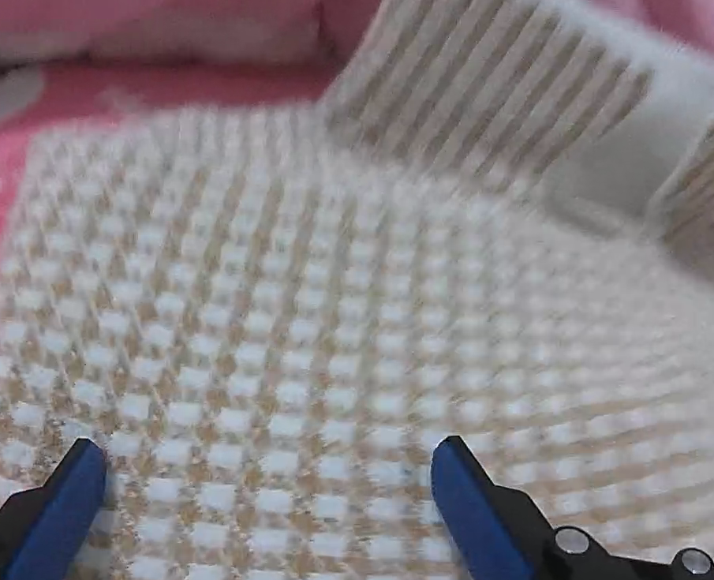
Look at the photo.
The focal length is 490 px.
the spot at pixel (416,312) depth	15.8 centimeters
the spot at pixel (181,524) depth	10.0 centimeters
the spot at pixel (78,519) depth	8.0 centimeters
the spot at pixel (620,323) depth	18.1 centimeters
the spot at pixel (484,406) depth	14.0 centimeters
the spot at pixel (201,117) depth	20.1 centimeters
